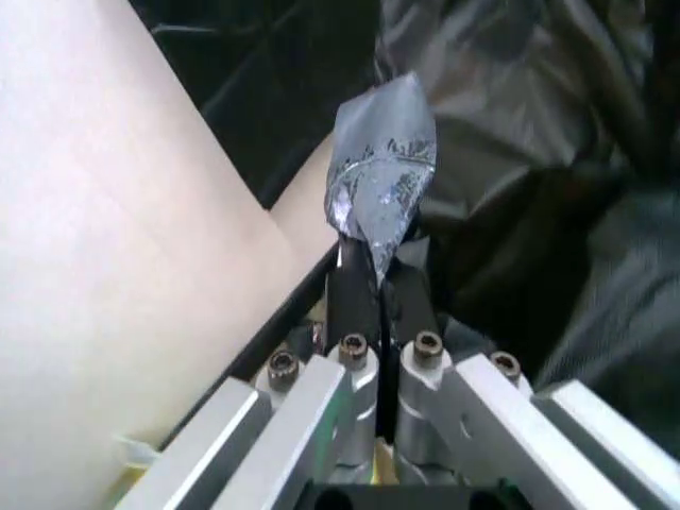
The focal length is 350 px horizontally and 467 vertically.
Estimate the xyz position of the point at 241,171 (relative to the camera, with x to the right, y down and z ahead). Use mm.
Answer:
(-104, -70, 373)

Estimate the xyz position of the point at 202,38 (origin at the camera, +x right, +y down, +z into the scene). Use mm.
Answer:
(-121, -147, 306)

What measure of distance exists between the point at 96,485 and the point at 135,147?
0.370m

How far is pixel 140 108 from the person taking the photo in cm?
32.5

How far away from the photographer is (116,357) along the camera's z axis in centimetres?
41.2

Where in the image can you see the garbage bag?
(497, 133)

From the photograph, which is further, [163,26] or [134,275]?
[134,275]

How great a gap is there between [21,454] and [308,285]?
0.379 meters

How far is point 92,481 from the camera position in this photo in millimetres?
464

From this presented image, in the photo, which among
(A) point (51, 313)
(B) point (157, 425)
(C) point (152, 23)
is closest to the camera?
(C) point (152, 23)

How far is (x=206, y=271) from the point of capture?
1.434ft

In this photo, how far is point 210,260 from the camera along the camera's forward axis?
434mm

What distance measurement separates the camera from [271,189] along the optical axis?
403 millimetres

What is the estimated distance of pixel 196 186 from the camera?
1.265 ft

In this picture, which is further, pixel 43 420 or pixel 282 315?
pixel 282 315

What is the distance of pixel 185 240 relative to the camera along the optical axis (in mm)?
403

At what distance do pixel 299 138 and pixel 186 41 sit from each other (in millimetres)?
138

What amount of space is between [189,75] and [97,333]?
0.805 feet
